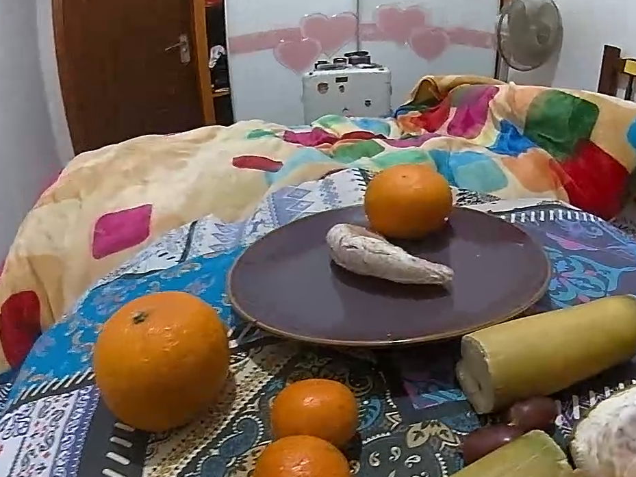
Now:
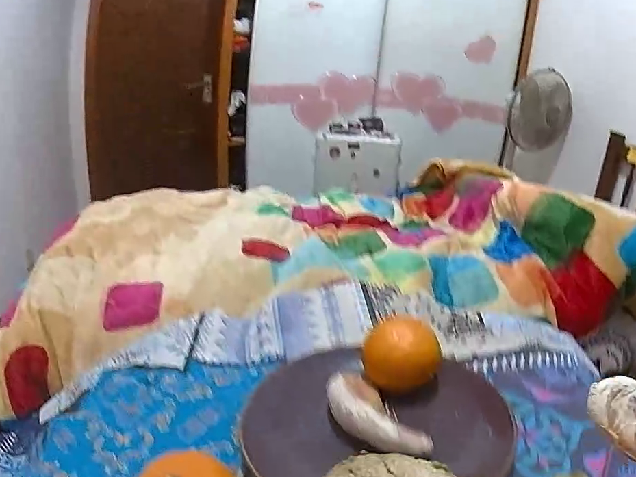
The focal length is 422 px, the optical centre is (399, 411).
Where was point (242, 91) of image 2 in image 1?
[221, 44]
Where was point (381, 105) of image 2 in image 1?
[365, 39]
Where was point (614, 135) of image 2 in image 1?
[608, 49]
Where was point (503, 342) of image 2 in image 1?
[519, 204]
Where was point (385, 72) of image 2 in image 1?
[365, 7]
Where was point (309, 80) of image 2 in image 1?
[289, 24]
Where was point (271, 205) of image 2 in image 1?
[261, 131]
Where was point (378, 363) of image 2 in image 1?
[384, 206]
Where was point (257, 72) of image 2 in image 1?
[233, 24]
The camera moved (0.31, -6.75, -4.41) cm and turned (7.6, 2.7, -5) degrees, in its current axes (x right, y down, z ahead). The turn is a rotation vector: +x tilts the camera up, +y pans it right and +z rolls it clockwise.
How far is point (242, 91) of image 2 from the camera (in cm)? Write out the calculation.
Match in image 1: (221, 44)
Lens distortion: too large to triangulate
Estimated depth ~ 145.2 cm
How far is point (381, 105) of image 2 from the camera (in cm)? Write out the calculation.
Match in image 1: (365, 39)
Lens distortion: too large to triangulate
Estimated depth ~ 166.3 cm
